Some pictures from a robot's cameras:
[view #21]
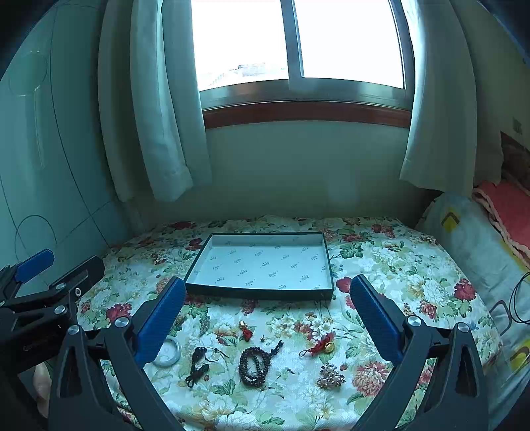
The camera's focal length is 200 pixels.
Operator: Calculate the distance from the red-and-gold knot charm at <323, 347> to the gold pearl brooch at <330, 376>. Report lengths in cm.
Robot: 6.1 cm
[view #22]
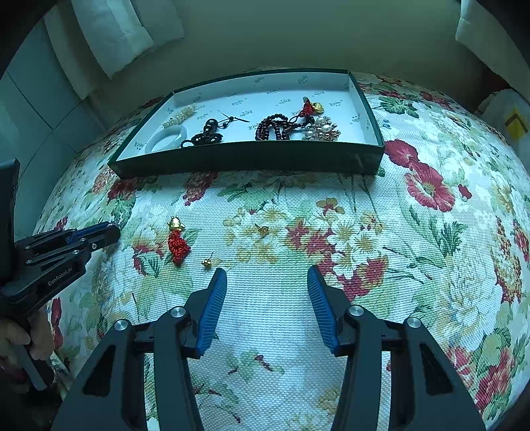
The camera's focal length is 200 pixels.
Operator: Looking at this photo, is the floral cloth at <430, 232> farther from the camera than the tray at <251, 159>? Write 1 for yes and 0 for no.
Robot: 0
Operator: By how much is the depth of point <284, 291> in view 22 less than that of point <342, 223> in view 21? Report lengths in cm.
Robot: 55.5 cm
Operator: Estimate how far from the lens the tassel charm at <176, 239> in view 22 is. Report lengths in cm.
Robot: 15.6 cm
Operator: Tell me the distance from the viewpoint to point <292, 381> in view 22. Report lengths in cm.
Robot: 9.8 cm
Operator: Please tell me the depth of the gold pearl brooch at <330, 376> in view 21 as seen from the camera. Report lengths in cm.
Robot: 23.7 cm
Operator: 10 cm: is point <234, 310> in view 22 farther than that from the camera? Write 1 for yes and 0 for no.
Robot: 1
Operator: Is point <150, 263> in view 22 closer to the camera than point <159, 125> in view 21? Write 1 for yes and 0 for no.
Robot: 1
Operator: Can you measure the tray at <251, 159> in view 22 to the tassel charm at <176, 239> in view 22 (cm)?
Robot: 9.6 cm
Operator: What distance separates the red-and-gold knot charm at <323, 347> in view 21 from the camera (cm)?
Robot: 29.3 cm
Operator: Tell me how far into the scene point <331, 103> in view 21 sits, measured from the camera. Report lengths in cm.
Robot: 58.8 cm
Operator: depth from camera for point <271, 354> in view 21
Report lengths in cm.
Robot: 29.6 cm
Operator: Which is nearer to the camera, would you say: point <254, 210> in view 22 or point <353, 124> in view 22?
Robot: Point <254, 210> in view 22
